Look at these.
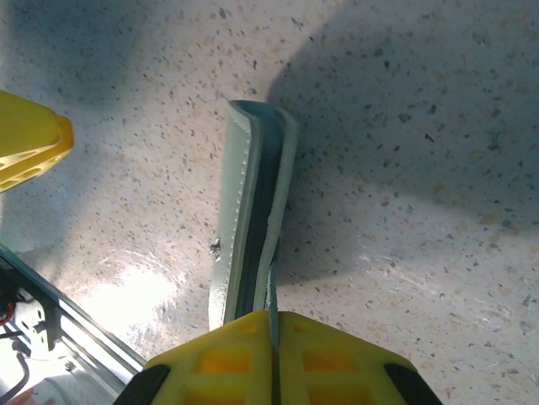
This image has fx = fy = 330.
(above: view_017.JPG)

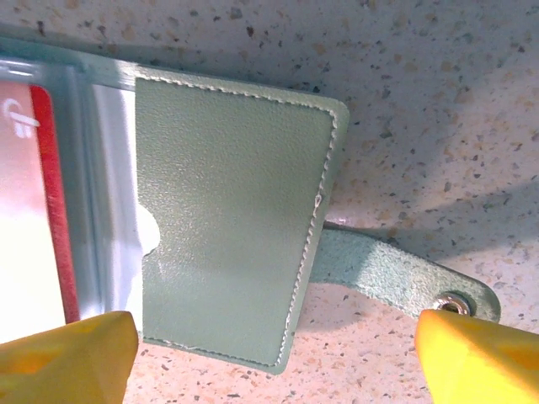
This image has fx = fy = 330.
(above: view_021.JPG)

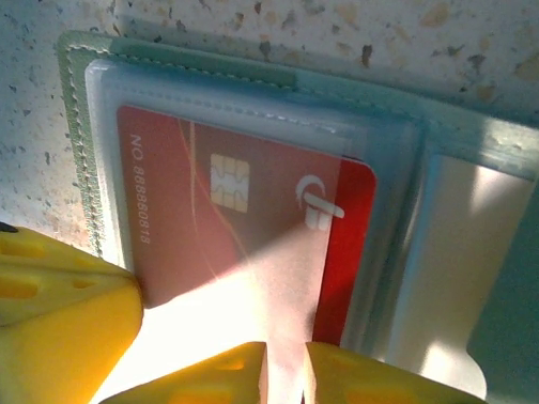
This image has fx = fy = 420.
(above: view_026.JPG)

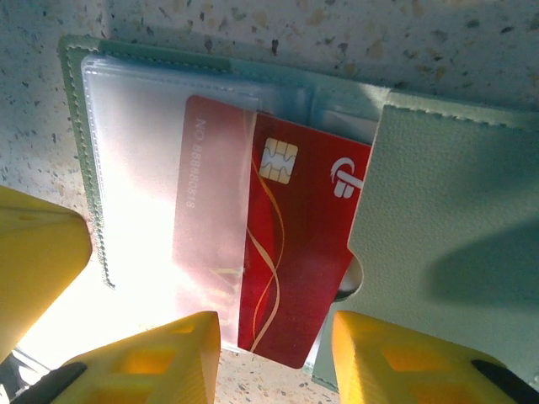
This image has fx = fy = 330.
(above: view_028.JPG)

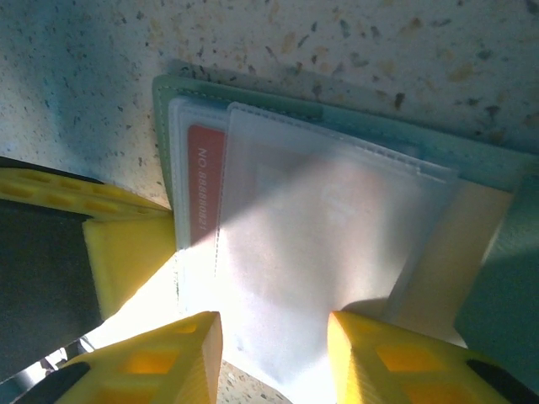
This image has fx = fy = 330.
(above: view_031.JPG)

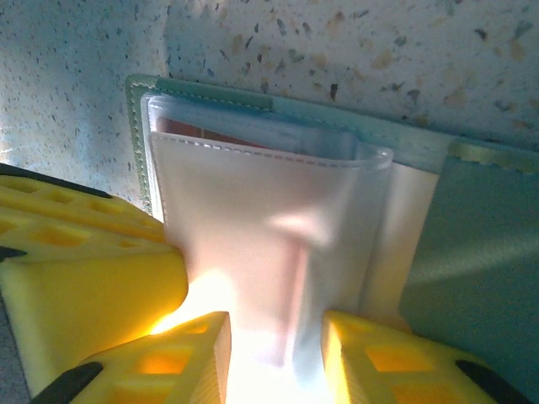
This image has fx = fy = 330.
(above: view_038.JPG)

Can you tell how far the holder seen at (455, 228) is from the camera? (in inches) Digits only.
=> 2.5
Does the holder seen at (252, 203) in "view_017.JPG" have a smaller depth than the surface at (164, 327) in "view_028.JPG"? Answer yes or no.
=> no
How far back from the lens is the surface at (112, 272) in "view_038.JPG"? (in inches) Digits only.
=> 2.7
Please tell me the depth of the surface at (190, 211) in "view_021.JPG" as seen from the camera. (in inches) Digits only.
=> 4.1
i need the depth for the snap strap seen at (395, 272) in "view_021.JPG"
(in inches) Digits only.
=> 4.2
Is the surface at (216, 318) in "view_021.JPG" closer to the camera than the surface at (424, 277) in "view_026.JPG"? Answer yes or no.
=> no
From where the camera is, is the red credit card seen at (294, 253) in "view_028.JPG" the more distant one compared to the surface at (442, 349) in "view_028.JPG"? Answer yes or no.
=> yes
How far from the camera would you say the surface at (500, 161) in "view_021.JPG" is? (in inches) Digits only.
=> 3.8
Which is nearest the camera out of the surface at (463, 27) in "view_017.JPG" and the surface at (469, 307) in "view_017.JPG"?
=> surface at (463, 27) in "view_017.JPG"
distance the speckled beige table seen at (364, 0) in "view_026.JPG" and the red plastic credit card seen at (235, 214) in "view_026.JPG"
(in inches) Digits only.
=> 1.8
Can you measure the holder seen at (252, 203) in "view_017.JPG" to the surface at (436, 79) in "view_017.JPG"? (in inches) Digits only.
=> 3.3
